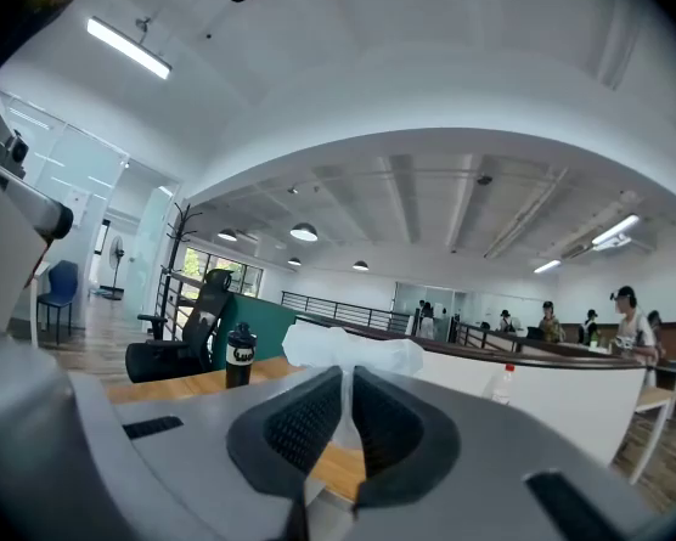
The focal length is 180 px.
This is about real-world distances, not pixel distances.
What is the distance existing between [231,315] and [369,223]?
496.0 centimetres

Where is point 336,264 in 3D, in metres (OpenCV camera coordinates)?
(-0.073, -0.242, 7.187)

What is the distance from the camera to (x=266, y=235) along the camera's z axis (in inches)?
230.37

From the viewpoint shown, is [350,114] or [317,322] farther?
[350,114]

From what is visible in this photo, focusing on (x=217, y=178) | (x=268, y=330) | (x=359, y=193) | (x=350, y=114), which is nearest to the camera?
(x=268, y=330)

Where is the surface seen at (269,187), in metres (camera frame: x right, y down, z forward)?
(-1.691, -2.040, 4.200)

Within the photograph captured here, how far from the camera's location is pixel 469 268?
5330 millimetres

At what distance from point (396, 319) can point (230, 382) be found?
634.6 cm

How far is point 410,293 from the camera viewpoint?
6253 millimetres

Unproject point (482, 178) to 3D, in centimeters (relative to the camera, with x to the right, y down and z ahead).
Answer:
(176.9, -117.8, 178.4)

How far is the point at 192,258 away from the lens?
5452 mm

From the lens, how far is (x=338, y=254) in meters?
7.215

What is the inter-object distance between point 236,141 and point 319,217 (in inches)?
144.28

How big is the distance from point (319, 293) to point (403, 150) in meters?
6.540

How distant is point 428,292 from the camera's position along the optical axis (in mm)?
6004

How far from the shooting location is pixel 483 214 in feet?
11.459

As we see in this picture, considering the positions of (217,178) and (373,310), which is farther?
(373,310)

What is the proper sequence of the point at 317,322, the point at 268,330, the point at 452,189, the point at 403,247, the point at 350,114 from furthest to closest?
the point at 403,247 → the point at 452,189 → the point at 350,114 → the point at 268,330 → the point at 317,322

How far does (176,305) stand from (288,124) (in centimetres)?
246.6

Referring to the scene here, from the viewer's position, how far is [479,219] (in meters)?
3.690

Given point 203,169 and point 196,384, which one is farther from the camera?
point 203,169

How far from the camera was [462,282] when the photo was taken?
17.646ft

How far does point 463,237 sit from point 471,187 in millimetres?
2455
